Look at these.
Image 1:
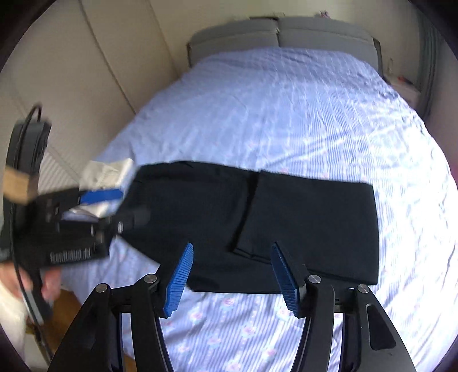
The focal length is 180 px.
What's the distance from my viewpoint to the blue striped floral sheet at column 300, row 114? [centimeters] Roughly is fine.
54 centimetres

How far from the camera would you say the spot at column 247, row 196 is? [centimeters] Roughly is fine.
40 centimetres

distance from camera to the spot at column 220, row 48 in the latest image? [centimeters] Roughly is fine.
118 centimetres

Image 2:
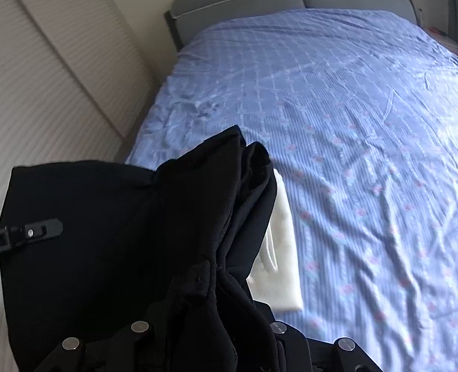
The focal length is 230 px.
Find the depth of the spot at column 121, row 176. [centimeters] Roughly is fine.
20 centimetres

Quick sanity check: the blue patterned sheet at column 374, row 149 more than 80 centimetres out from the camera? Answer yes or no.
no

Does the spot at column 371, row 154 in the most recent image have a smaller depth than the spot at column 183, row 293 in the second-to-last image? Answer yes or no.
no

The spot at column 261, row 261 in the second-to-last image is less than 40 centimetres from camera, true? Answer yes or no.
yes

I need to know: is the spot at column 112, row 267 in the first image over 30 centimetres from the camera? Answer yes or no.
yes

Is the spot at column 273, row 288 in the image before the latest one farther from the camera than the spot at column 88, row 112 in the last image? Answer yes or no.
no

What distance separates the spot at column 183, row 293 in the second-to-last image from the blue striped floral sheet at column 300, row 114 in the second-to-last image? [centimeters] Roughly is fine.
64 centimetres

